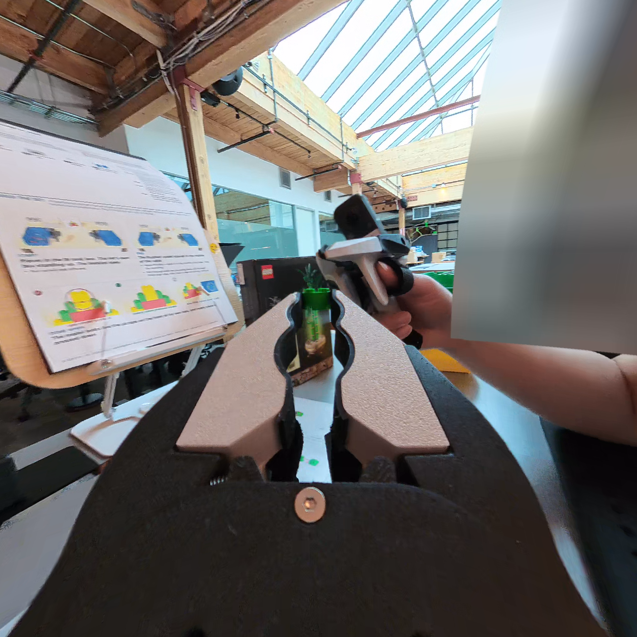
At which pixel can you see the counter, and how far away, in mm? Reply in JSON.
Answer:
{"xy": [510, 410], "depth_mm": 424}

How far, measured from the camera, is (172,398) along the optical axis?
0.08m

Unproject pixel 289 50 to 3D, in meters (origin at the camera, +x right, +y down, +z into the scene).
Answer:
(-0.449, -4.088, 4.083)

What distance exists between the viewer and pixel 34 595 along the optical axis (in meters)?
0.22

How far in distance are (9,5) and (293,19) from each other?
2717 millimetres

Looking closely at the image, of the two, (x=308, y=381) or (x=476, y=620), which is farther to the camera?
(x=308, y=381)

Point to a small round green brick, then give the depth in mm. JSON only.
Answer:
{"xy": [315, 297], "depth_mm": 140}

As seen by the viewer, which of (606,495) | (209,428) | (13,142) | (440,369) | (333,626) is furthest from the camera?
(440,369)

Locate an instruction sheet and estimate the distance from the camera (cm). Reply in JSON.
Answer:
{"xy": [103, 262], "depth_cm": 39.4}

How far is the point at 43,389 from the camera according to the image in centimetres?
236.8

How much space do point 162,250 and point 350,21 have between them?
546.7cm

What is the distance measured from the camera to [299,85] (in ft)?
14.83

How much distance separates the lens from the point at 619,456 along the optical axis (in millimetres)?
292

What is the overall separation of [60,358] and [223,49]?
3.38 metres

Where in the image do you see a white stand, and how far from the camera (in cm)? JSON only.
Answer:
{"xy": [106, 427], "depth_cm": 44.8}

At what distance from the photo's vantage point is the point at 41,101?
3207 mm

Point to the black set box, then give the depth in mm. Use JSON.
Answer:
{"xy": [275, 293], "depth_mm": 508}

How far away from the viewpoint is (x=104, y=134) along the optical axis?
3.69 meters

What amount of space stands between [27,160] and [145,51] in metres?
4.08

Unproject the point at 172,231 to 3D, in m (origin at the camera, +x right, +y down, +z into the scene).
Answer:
(-0.268, -0.161, 0.492)

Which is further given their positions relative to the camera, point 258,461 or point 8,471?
point 8,471

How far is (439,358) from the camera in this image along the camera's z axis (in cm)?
56.9
